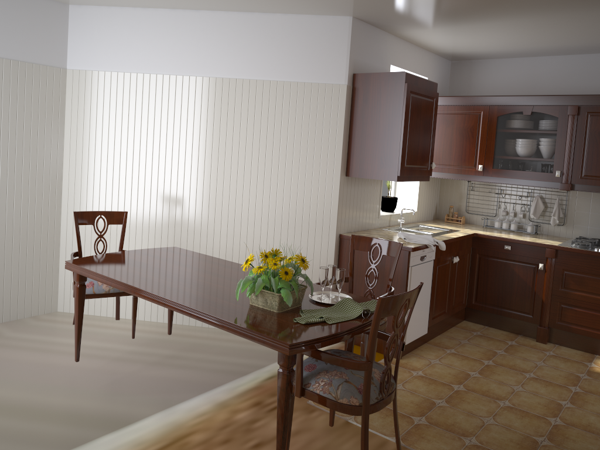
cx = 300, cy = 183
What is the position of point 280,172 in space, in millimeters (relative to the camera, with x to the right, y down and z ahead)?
(-145, -84, 3947)

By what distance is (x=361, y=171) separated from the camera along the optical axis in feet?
12.7

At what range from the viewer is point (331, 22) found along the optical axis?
3.85m

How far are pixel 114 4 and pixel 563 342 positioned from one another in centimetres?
443

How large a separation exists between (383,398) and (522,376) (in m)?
2.02

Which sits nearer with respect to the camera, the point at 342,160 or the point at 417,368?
the point at 417,368

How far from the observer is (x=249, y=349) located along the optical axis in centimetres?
369

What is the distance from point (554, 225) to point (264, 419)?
3236 mm

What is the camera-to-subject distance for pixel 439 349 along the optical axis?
3.92 metres

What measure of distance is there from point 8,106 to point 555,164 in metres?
4.28

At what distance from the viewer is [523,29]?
385cm

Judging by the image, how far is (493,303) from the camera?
4.49 metres

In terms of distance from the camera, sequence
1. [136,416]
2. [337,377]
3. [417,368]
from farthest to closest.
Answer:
1. [417,368]
2. [136,416]
3. [337,377]

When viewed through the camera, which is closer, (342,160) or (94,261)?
(94,261)

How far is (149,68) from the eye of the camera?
158 inches

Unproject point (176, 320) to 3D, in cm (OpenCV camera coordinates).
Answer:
(-98, 108, 410)

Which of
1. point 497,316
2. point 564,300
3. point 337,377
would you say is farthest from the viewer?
point 497,316

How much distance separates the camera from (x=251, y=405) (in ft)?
9.52

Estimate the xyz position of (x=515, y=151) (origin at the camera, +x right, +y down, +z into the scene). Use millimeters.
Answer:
(1870, -278, 4485)

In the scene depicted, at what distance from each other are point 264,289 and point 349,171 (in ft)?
6.06

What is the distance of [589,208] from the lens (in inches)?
179

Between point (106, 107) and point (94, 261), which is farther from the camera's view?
point (106, 107)

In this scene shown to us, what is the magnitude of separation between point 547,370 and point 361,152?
203cm
